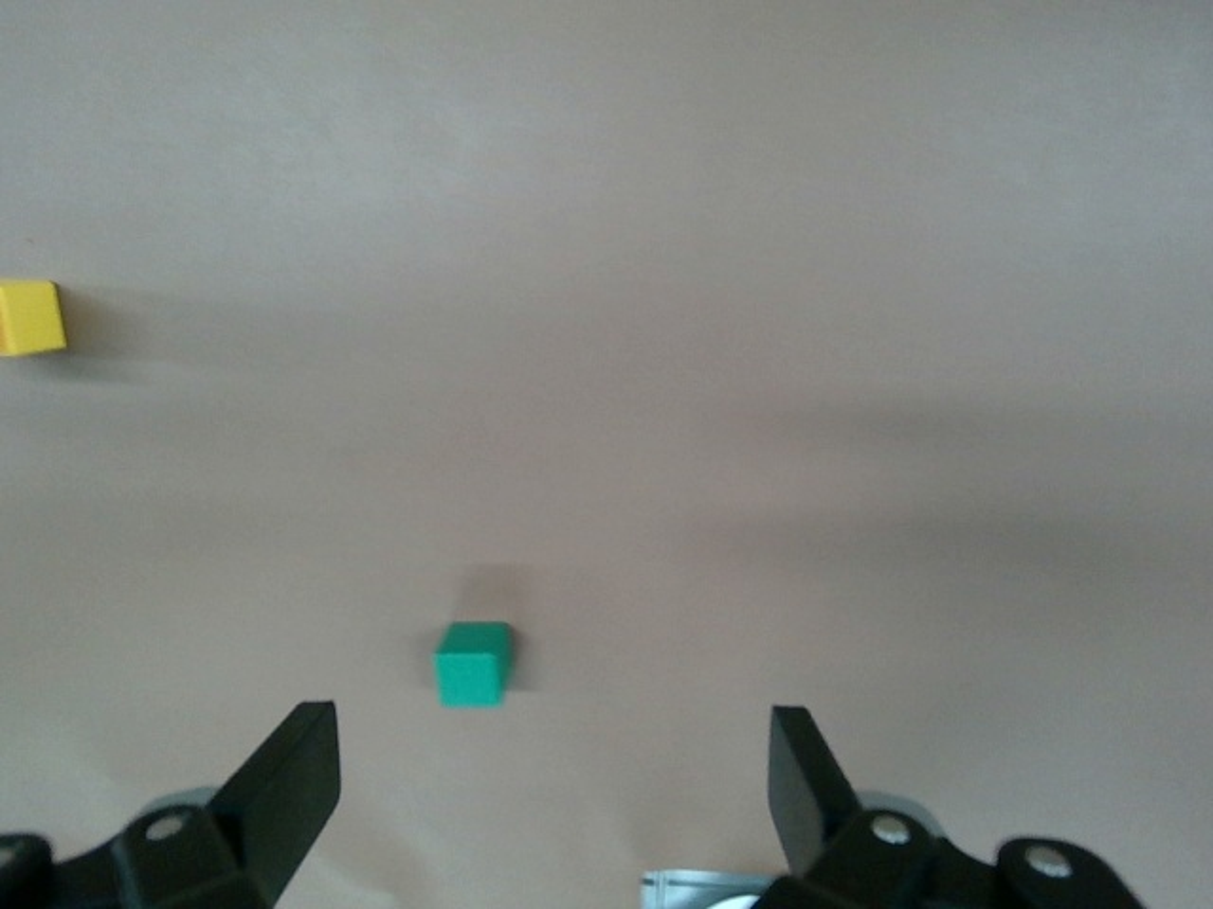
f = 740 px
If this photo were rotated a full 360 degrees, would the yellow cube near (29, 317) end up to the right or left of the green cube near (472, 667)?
Left.

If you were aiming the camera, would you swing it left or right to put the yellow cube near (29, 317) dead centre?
Left.

